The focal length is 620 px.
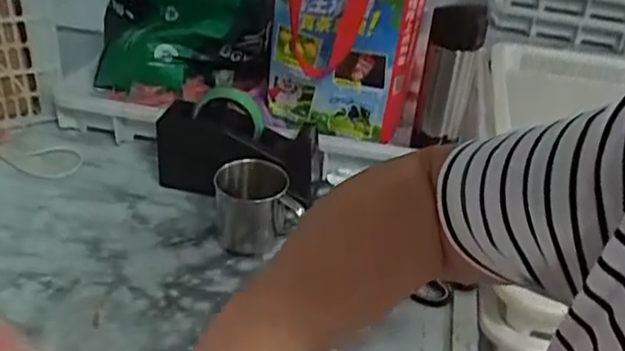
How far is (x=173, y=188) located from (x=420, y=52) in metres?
0.371

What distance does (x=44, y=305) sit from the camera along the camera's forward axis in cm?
60.9

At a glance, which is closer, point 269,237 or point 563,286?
point 563,286

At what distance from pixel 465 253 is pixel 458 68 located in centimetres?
44.8

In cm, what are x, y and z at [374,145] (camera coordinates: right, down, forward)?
(8.3, -4.0, 82.5)

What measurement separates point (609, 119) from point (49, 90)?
2.599ft

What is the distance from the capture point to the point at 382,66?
777 millimetres

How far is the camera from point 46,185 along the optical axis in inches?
31.11

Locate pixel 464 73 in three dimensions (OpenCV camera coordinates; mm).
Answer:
(188, -126, 766)

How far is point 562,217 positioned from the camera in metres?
0.301

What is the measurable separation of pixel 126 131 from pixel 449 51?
45.1 centimetres

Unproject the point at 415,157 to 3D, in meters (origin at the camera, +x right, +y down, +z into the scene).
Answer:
(0.062, -0.010, 0.371)

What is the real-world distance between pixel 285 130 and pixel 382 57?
0.519 feet

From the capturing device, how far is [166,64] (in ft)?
2.818

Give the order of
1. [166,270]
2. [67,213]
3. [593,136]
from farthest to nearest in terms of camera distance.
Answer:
[67,213]
[166,270]
[593,136]

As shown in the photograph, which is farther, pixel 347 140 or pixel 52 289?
pixel 347 140

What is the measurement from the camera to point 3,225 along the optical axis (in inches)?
27.92

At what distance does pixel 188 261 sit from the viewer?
687 millimetres

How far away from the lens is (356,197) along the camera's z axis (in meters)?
0.320

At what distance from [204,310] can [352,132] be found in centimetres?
33.1

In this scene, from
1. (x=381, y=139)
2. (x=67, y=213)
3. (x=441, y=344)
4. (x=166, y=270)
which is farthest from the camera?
(x=381, y=139)

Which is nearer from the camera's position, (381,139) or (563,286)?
(563,286)

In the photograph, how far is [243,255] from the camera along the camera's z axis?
0.694 metres
